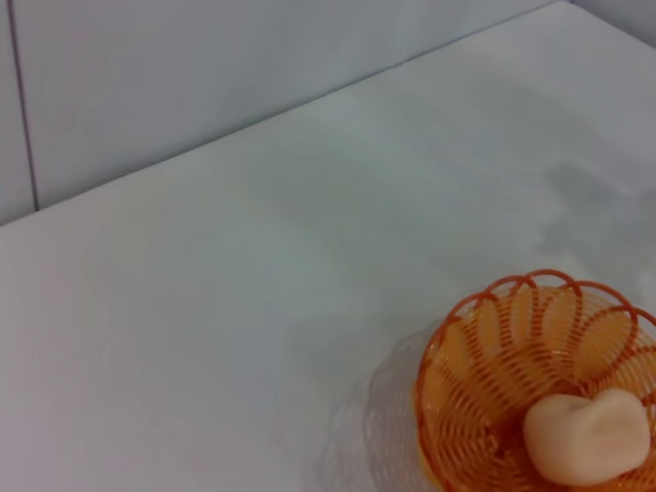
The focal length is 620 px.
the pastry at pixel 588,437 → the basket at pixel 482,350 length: 3.0 in.
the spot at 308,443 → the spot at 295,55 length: 11.6 in.
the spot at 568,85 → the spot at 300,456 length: 20.9 in.
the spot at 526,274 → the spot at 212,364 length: 9.5 in.
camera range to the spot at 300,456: 12.6 in.
